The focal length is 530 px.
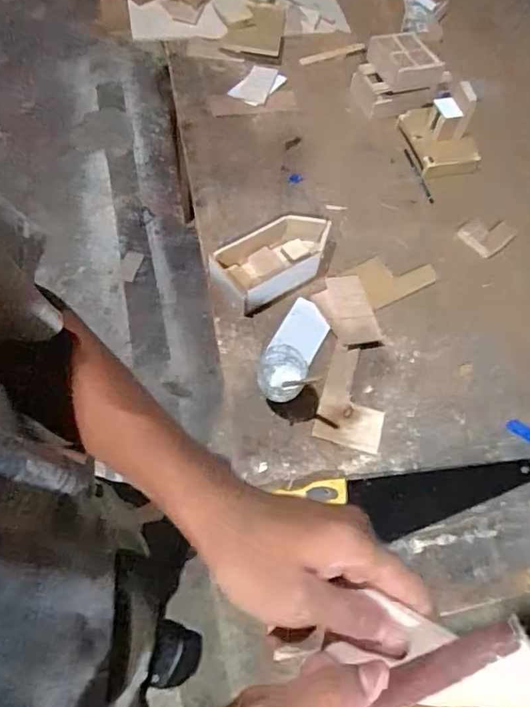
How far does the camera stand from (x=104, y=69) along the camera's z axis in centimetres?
229.2

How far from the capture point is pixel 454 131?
3.102 ft

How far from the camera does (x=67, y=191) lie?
1907 millimetres

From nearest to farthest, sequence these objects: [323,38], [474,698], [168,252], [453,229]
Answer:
[474,698]
[453,229]
[323,38]
[168,252]

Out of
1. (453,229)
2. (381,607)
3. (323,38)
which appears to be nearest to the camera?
(381,607)

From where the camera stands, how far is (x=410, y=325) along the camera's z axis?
0.846m

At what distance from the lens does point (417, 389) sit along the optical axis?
2.570ft

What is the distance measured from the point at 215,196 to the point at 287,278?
24.8 cm

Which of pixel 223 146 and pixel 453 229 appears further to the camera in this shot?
pixel 223 146

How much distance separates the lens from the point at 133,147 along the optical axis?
6.524 ft

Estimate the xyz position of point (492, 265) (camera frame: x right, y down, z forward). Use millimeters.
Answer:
(388, -152, 883)

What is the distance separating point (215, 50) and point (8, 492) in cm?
108.3

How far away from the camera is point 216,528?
0.958ft

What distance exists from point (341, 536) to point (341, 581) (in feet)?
0.085

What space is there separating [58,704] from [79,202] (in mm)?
1802

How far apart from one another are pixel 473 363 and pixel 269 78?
725 millimetres

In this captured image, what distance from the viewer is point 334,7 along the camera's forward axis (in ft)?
3.985

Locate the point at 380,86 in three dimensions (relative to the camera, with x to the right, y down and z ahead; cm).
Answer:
(22.9, -53.0, 100.1)

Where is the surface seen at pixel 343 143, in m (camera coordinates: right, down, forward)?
(0.159, -0.427, 1.037)

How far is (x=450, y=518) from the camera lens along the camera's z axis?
2.299 ft

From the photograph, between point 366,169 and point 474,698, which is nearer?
point 474,698

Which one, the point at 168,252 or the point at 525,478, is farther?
the point at 168,252

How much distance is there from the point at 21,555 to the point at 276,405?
1.579 feet
